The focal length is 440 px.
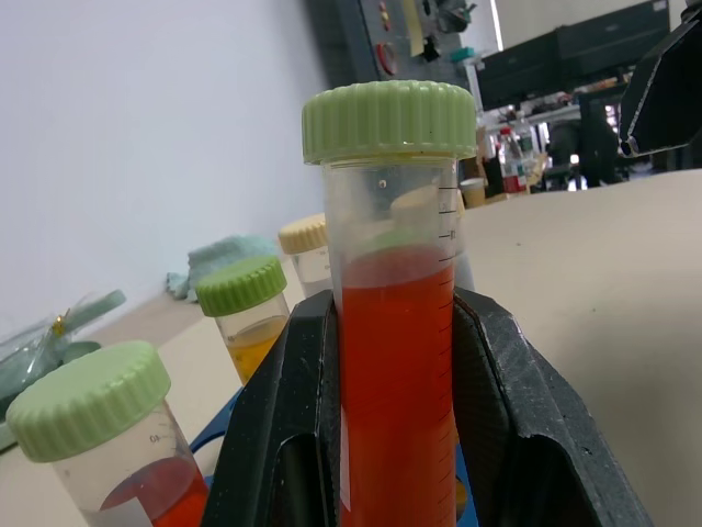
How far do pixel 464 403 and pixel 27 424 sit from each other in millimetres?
106

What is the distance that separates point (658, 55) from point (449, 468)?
0.416ft

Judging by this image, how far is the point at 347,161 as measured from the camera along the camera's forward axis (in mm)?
77

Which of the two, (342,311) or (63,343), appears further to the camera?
(63,343)

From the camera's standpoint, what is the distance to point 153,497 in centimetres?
12.0

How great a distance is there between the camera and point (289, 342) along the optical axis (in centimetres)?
7.3

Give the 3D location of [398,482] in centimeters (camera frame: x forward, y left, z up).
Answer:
(8.8, -0.9, -4.5)

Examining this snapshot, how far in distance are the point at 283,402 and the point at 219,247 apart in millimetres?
631

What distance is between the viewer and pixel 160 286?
2.381ft

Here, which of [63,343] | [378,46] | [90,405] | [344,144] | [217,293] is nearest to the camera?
[344,144]

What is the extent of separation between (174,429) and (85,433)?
2.5cm

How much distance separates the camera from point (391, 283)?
78mm

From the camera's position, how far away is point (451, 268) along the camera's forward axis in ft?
0.269

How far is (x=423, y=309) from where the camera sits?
0.079 m

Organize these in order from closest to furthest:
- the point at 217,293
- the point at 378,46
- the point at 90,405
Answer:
the point at 90,405
the point at 217,293
the point at 378,46

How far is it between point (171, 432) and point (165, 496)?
0.018 metres

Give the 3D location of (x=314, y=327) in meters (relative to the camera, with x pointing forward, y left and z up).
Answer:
(0.076, 0.007, -0.011)

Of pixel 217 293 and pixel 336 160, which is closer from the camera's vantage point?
pixel 336 160

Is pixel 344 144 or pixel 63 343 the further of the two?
pixel 63 343

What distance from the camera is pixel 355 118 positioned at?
71mm

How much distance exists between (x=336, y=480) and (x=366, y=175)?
1.97 inches

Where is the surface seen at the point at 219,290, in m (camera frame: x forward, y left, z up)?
(0.186, 0.058, -0.011)

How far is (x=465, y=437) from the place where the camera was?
0.076 m
